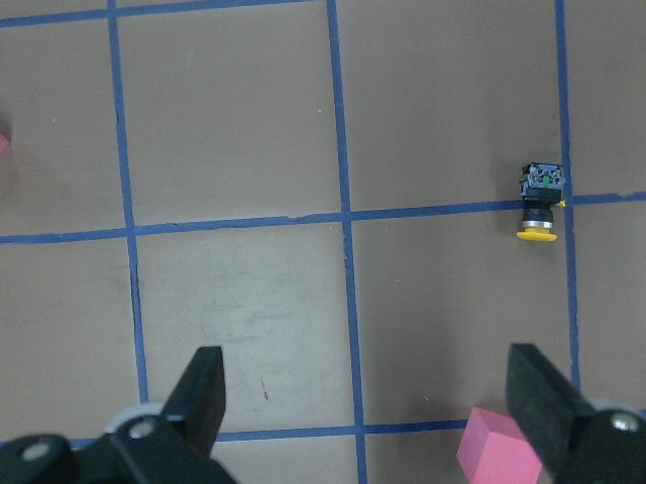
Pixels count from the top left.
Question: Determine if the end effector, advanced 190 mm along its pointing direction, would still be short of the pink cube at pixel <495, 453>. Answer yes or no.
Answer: yes

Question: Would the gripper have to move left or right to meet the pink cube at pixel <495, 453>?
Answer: right

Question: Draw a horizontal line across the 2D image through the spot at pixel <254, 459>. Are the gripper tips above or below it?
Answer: above

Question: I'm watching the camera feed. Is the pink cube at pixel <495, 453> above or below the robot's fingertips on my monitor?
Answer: below

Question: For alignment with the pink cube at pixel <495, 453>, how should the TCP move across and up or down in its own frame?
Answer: 141 mm right, then 225 mm down

